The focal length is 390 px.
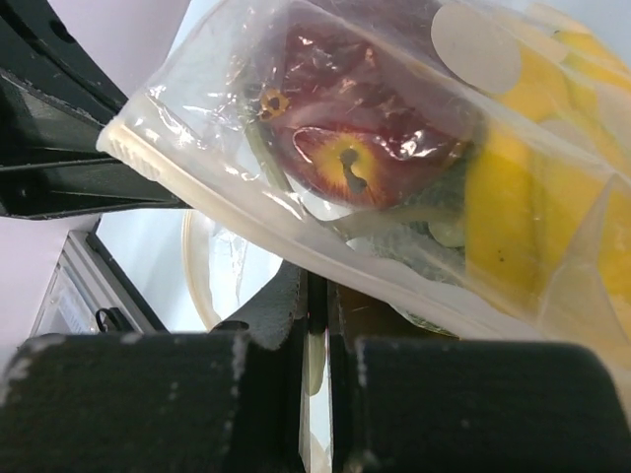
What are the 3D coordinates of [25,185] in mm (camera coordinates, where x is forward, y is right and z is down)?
(158, -107, -20)

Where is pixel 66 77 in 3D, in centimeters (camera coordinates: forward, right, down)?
(14.6, -8.4, -5.9)

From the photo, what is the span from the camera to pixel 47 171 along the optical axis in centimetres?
15.3

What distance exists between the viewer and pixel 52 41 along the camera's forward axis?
146mm

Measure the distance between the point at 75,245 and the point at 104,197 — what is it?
0.586 m

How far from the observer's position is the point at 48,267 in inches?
27.25

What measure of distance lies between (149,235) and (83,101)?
17.50 inches

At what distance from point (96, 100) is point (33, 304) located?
2.298 ft

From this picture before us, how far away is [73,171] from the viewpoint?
15.3cm

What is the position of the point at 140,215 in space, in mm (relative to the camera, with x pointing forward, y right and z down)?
(591, -232, -30)

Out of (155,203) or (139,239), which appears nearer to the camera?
(155,203)

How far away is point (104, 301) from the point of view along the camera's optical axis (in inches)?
23.50

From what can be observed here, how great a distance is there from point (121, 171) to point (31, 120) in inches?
1.31

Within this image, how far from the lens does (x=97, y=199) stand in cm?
16.7

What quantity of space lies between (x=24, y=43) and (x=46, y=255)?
64.3cm

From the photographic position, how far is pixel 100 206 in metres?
0.167

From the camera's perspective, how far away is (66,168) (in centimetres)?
15.2

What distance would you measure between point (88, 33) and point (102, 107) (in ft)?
1.700

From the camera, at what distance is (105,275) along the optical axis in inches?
23.85

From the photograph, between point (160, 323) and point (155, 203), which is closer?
point (155, 203)
